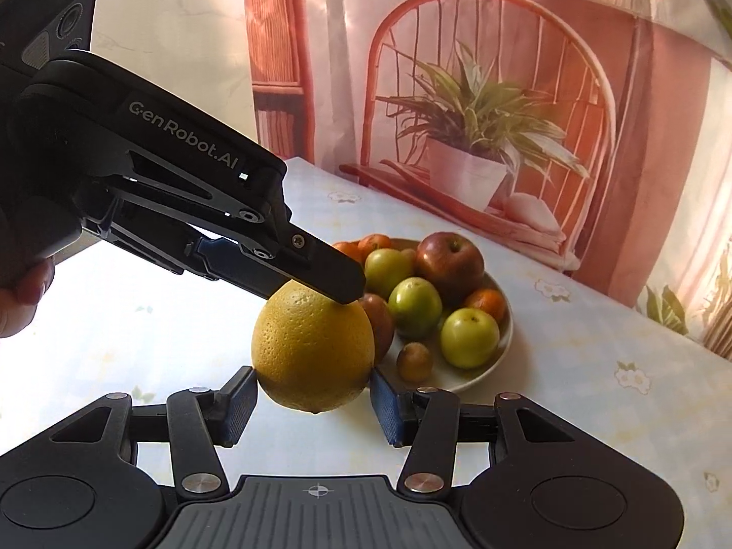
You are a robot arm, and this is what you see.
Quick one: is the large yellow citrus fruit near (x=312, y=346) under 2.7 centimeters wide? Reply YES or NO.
NO
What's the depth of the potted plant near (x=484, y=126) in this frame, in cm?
46 centimeters
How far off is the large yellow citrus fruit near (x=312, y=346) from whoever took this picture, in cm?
12 centimeters
